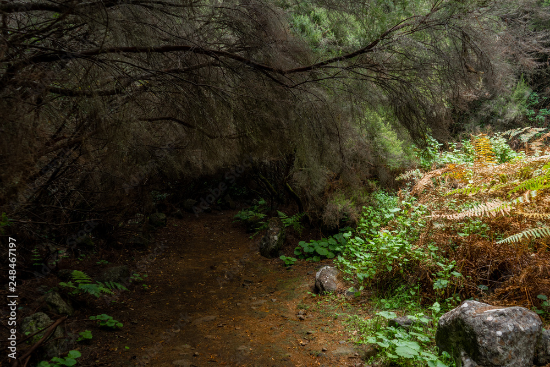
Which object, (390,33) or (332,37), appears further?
(332,37)

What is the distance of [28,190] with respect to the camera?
134 inches

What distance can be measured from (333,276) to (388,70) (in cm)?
318

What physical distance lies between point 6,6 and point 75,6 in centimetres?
42

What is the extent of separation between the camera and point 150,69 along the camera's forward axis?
9.45ft

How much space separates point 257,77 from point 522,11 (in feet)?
8.41

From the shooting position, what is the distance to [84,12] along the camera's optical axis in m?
2.37

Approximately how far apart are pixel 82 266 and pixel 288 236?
450 centimetres

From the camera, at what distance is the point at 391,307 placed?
3803mm

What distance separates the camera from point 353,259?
514cm

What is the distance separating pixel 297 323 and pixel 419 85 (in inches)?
130

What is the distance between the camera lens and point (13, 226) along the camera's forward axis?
11.8ft

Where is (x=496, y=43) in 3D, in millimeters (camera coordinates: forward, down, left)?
(2904, -1335, -2107)

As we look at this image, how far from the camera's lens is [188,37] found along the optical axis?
3031 millimetres

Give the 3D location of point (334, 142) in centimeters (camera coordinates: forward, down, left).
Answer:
(355, -47, -69)

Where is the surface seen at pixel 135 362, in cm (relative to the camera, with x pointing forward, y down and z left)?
(340, 199, 155)

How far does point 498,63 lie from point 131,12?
3503mm

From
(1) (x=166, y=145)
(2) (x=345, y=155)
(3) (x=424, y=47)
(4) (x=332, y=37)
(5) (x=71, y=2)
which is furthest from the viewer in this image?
(1) (x=166, y=145)

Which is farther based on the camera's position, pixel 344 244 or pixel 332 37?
pixel 344 244

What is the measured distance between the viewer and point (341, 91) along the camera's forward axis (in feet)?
12.0

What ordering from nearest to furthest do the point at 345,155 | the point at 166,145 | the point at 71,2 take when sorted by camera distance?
the point at 71,2
the point at 345,155
the point at 166,145

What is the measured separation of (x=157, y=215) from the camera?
1000cm

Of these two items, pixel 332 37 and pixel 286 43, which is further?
pixel 332 37
